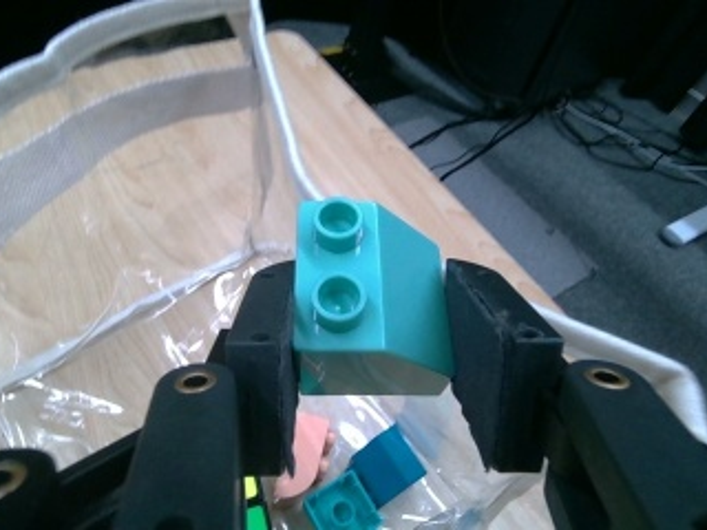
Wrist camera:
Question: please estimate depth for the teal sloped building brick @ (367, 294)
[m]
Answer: ~0.086m

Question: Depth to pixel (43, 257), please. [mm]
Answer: ~338mm

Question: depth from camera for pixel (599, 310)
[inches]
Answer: ~48.0in

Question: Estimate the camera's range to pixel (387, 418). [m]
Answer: ~0.314m

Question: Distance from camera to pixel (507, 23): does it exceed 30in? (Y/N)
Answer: Y

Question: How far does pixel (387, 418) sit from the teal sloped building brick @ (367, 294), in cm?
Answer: ~24.7cm

